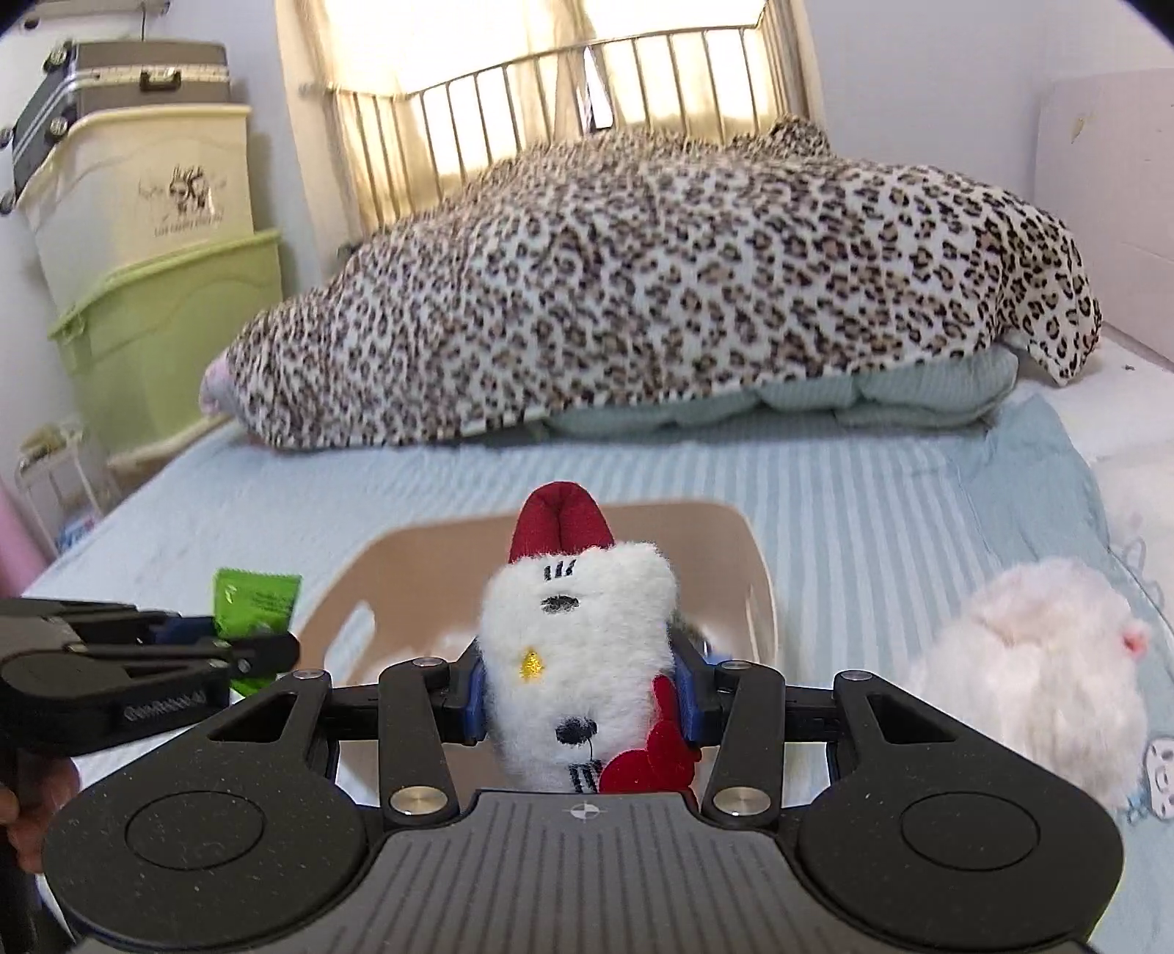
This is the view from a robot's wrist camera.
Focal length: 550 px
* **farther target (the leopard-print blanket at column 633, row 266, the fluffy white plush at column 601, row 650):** the leopard-print blanket
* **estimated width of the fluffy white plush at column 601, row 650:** 3.7 cm
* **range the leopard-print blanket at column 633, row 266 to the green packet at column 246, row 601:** 58.5 cm
